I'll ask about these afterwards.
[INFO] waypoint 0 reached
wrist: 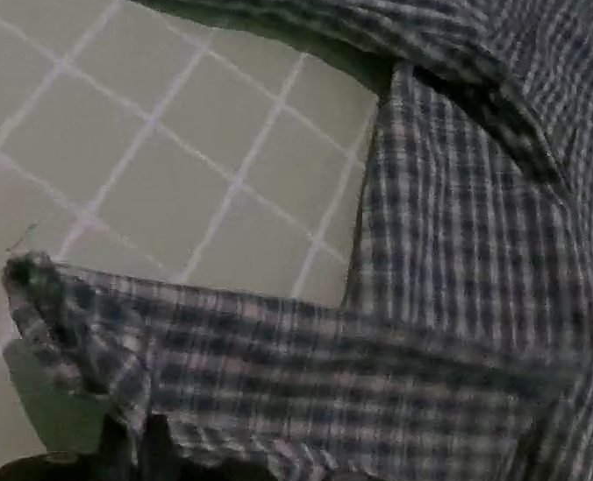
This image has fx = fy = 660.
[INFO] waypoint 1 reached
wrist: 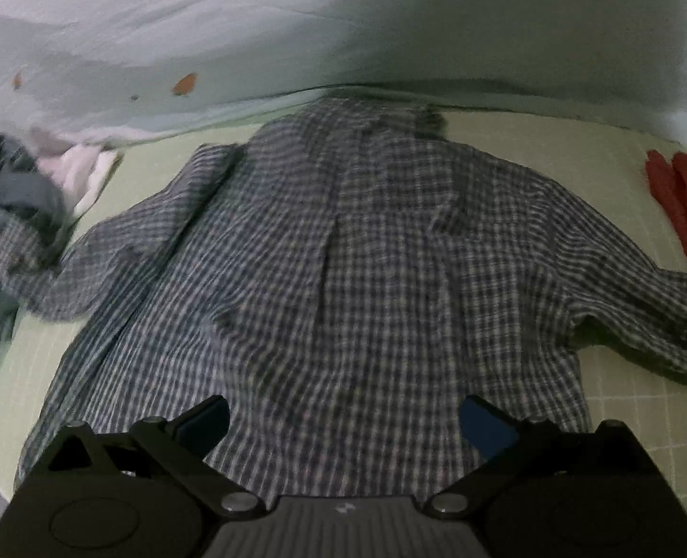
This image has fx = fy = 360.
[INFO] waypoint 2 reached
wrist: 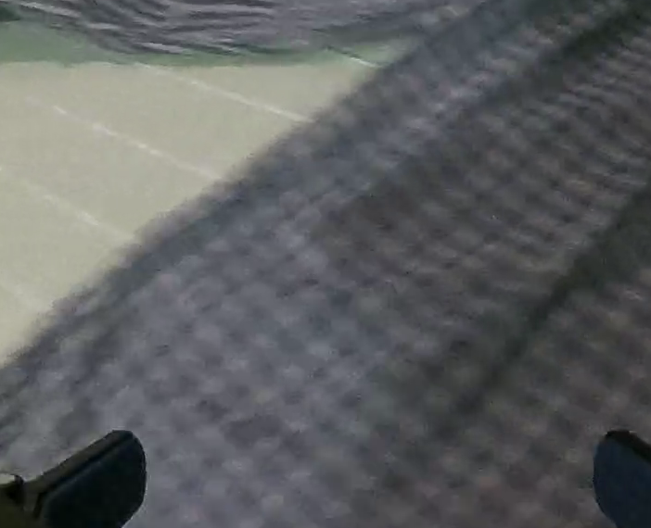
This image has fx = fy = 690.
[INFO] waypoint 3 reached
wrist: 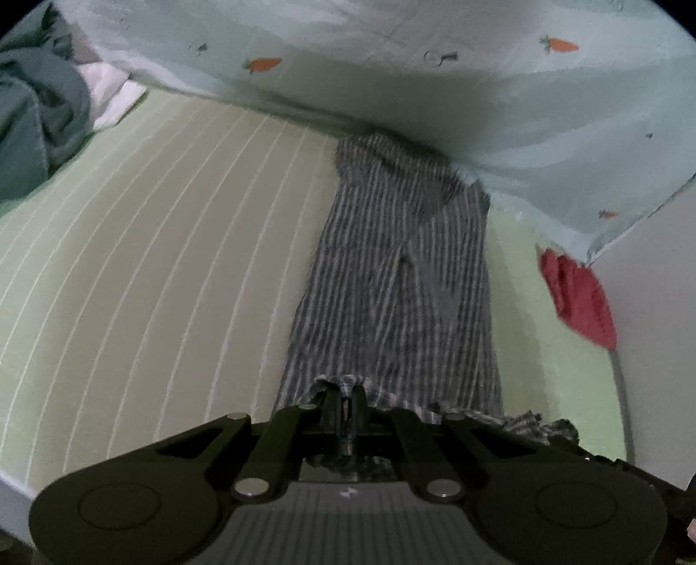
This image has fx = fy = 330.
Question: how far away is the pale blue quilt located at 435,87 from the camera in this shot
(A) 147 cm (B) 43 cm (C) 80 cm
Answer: B

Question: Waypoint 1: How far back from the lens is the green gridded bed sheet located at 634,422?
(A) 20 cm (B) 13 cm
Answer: A

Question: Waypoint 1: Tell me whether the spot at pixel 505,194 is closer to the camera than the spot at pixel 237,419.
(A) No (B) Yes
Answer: A

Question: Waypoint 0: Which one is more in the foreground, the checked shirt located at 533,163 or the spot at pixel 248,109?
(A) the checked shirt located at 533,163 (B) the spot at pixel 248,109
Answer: B

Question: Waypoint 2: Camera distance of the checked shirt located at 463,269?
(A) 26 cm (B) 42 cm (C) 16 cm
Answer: A

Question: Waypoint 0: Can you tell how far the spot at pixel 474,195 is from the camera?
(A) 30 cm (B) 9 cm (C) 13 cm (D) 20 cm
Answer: A

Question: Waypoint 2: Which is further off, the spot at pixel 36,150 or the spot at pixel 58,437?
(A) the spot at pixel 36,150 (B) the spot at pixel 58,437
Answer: A

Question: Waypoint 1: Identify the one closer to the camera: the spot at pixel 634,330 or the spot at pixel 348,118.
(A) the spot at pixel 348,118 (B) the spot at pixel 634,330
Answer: B

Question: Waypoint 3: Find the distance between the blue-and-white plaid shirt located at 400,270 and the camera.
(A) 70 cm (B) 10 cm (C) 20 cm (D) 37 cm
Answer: D

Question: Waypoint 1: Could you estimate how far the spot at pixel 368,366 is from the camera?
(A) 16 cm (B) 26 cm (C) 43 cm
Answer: B

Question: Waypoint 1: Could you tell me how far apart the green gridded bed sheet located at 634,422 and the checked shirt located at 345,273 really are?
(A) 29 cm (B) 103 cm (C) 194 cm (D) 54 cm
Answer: A

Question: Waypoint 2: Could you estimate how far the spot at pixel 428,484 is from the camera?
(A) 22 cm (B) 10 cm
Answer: A

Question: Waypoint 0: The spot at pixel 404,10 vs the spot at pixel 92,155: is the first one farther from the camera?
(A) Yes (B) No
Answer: A

